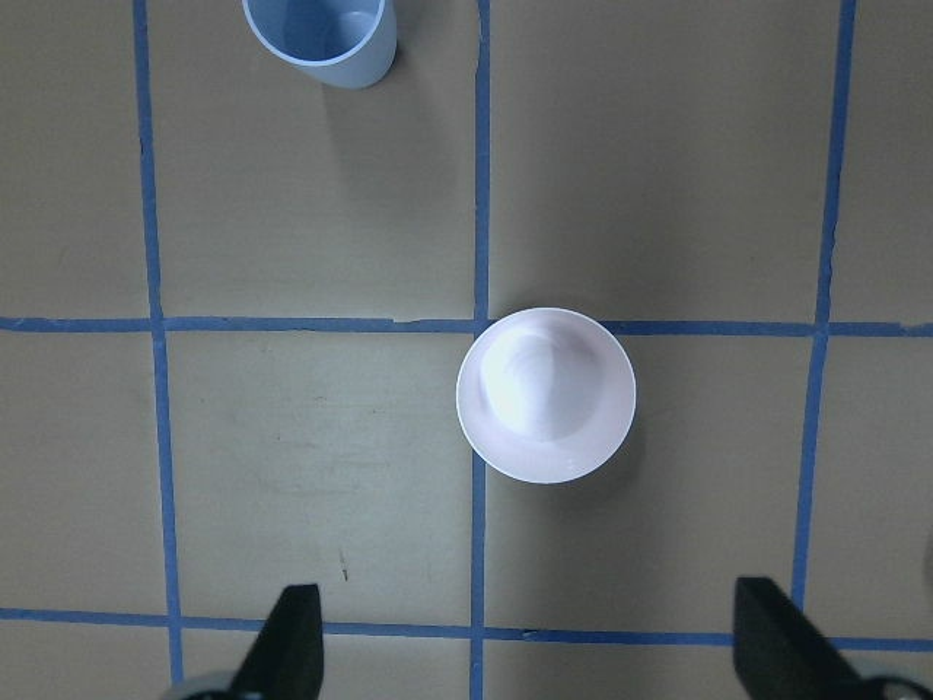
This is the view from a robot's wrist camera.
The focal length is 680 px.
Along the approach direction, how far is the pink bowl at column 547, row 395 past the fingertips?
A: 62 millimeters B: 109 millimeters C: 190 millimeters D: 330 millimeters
D: 330 millimeters

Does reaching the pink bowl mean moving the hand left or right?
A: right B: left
A: right

